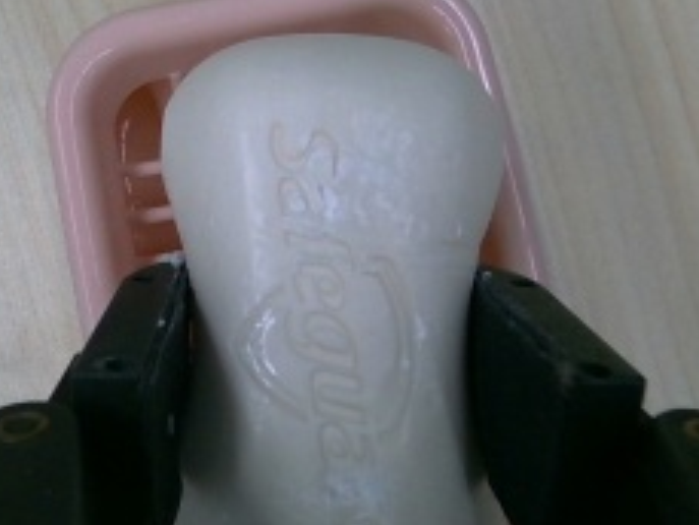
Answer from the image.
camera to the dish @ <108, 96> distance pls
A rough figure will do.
Its depth is about 12cm.

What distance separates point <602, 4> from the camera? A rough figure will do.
Depth: 17cm.

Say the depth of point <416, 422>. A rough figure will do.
Close to 7cm.

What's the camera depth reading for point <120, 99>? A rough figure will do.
Depth: 12cm.

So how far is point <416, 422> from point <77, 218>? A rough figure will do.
Around 7cm.

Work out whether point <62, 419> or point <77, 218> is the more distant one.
Point <77, 218>, it's more distant.

